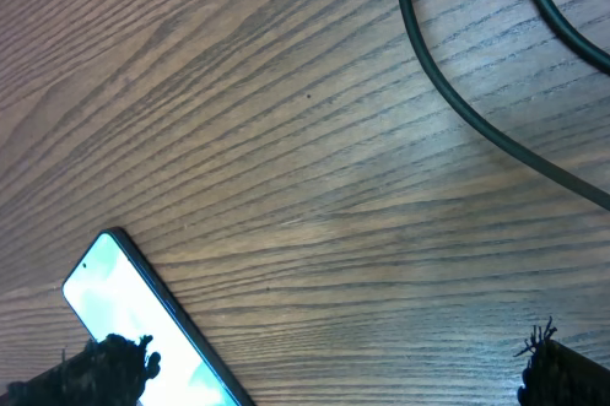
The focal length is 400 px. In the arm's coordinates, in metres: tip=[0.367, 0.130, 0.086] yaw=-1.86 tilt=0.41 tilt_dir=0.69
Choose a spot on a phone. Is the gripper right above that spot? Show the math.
Phone: at (160, 344)
Where the gripper would land: (410, 250)
Gap right in the image ≈ -0.148 m
Gap up in the image ≈ -0.075 m
Image right, in the arm's axes = (cos(yaw), sin(yaw)) = (cos(-1.86), sin(-1.86)) = (-0.285, -0.958)
Image up, in the arm's axes = (-sin(yaw), cos(yaw)) = (0.958, -0.285)
Move = gap right × image right + gap up × image up = -0.148 × (-0.285, -0.958) + (-0.075) × (0.958, -0.285) = (-0.030, 0.163) m
Target = tip + move = (0.367, 0.130) + (-0.030, 0.163) = (0.337, 0.293) m
Distance to move = √((-0.030)² + 0.163²) = 0.166 m
Lined up (within 0.02 m)? 0.166 ≥ 0.02, so no
